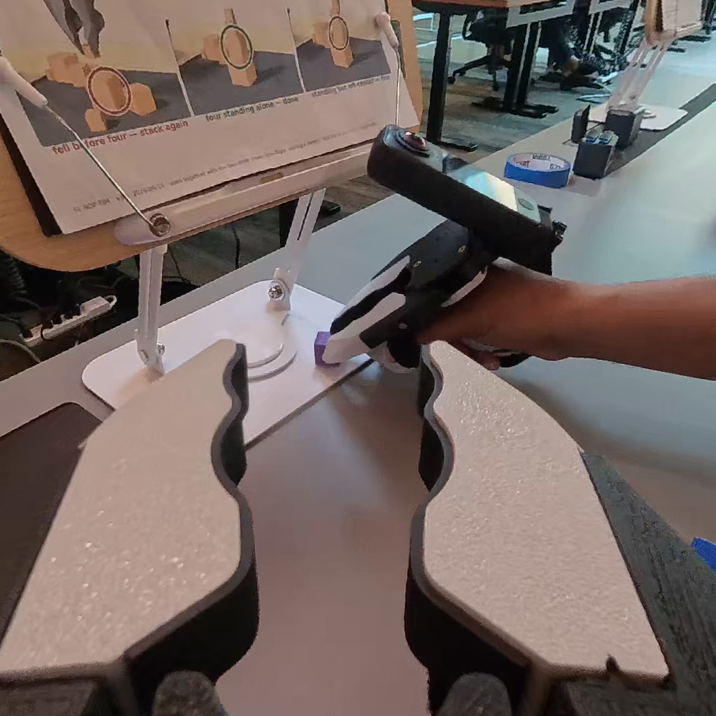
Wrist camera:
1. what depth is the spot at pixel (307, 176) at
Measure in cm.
That's 36.5 centimetres.
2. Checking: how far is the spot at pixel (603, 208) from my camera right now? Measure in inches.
The camera is 31.0 inches from the spot at pixel (603, 208).
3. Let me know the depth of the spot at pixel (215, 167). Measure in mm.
Roughly 325 millimetres.
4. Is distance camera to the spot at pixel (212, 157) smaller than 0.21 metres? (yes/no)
No.
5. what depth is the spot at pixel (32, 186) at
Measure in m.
Depth: 0.260 metres.
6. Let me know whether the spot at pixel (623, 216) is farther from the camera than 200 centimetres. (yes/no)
No.
